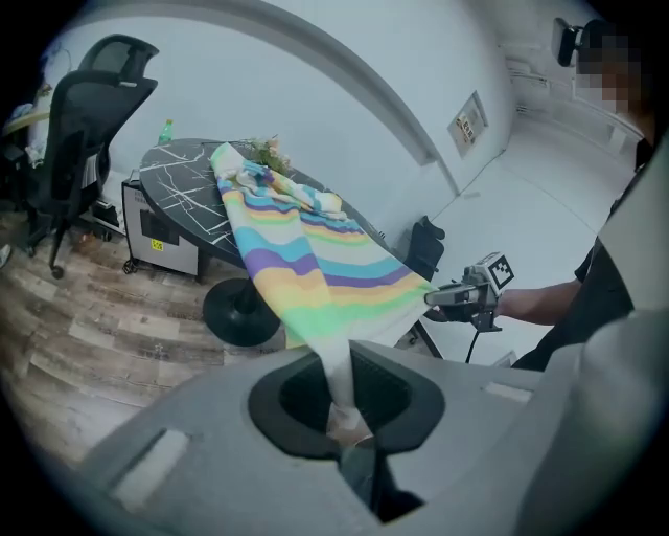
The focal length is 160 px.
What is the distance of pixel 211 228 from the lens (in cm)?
15.5

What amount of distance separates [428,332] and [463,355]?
0.47m

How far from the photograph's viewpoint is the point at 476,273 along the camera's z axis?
0.905 feet

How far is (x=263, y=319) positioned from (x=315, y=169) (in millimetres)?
1051

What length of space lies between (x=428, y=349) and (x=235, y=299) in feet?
6.33

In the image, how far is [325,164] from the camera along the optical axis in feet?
3.40

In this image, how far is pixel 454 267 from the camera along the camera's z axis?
1.50m

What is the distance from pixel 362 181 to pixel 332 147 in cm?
37.8

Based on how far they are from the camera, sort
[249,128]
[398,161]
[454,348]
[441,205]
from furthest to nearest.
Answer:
[441,205]
[454,348]
[398,161]
[249,128]

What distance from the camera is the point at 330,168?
1067 mm

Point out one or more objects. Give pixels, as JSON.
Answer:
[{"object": "office chair", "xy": [90, 114]}]

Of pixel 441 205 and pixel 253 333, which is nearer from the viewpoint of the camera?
pixel 253 333

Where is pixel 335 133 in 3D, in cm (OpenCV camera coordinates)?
(-1.6, -88.5, 89.7)

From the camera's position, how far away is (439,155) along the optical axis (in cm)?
108.5

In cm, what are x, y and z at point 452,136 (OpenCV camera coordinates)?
(99.2, -109.8, 96.0)

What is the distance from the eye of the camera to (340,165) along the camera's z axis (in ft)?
3.53

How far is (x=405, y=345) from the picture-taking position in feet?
4.47

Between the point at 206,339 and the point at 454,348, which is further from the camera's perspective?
the point at 454,348
